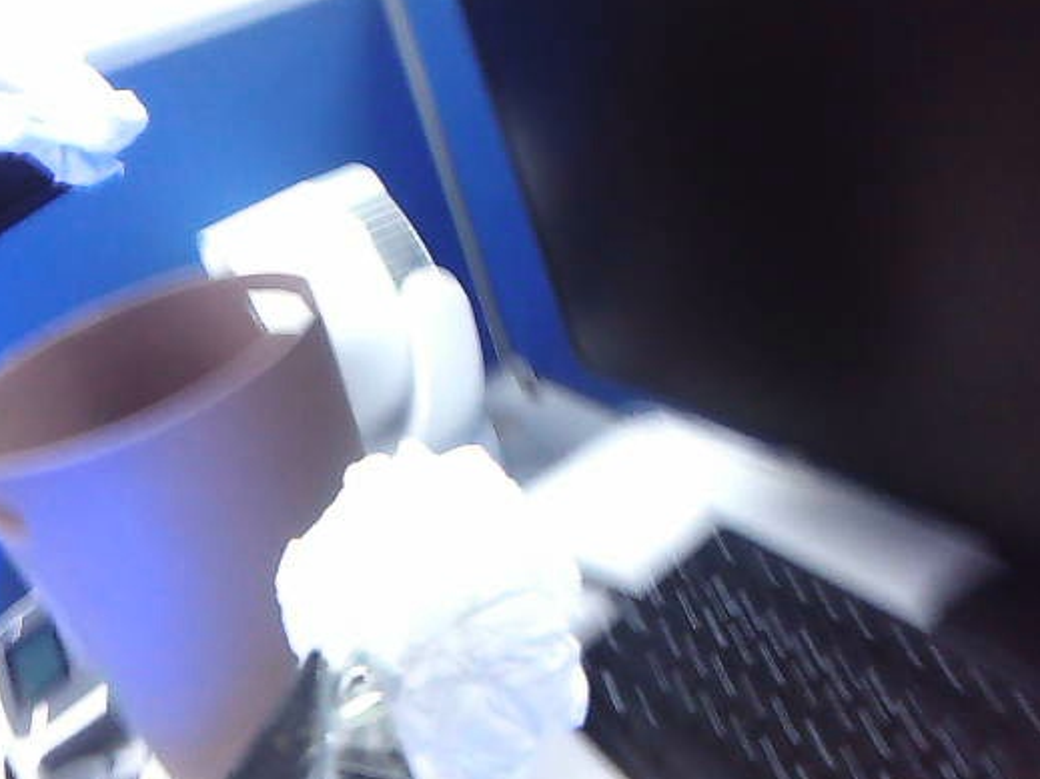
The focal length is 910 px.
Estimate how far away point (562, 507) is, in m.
0.666
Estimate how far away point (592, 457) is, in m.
0.711
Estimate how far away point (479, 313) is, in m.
0.956
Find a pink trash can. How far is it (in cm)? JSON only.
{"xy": [149, 511], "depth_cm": 39.5}
